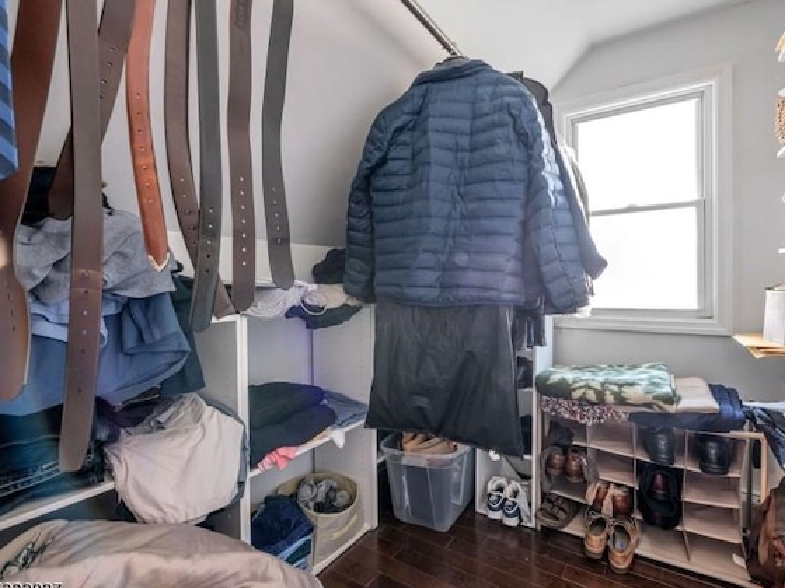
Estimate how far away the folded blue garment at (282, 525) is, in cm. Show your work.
Opposite edges: (250, 526), (313, 526)
True size across the line of sight ≈ 23.5 cm
Apparent size = 313 − 250 = 63 px
Focal length ≈ 400 px
Distance from the camera = focal length × true size / apparent size = 400 × 23.5 / 63 = 149.2 cm
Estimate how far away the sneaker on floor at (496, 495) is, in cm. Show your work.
Opposite edges: (498, 476), (492, 519)
True size across the line of sight ≈ 20.5 cm
Apparent size = √((498 − 492)² + (519 − 476)²) = 43 px
Distance from the camera = focal length × true size / apparent size = 400 × 20.5 / 43 = 190.7 cm
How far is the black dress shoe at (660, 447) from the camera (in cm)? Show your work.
Opposite edges: (662, 428), (662, 466)
True size across the line of sight ≈ 14.9 cm
Apparent size = 466 − 428 = 38 px
Distance from the camera = focal length × true size / apparent size = 400 × 14.9 / 38 = 156.8 cm
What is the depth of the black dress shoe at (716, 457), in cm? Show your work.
Opposite edges: (714, 435), (714, 475)
True size across the line of sight ≈ 14.9 cm
Apparent size = 475 − 435 = 40 px
Distance from the camera = focal length × true size / apparent size = 400 × 14.9 / 40 = 149.0 cm
